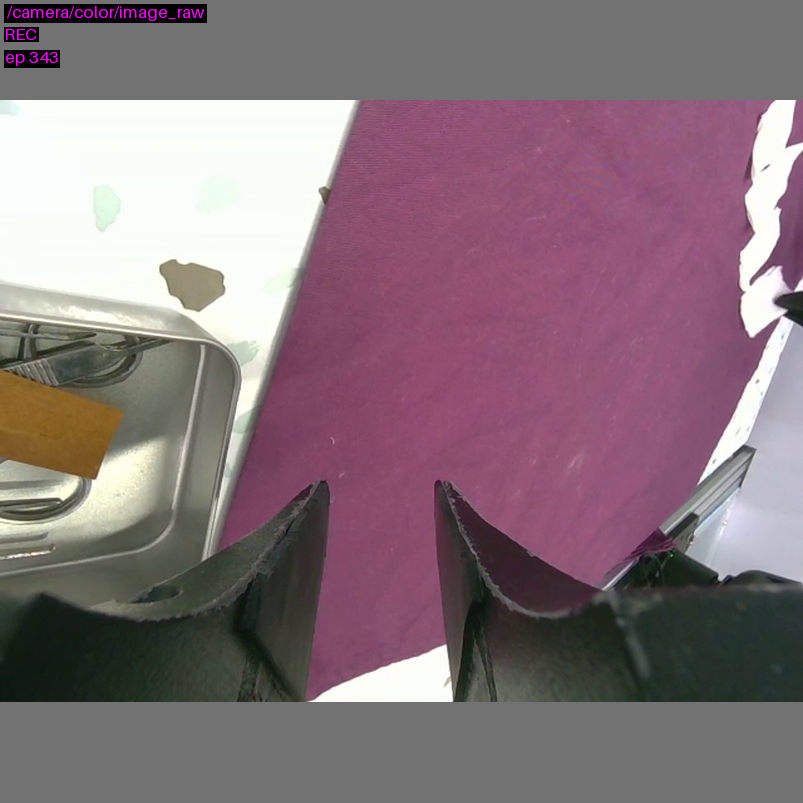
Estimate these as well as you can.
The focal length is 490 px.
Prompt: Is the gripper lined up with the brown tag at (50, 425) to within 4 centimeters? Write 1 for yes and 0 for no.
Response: 0

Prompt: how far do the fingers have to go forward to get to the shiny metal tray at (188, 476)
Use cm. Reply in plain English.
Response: Around 1.5 centimeters to go.

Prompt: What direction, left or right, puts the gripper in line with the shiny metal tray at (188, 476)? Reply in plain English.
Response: I'm going with left.

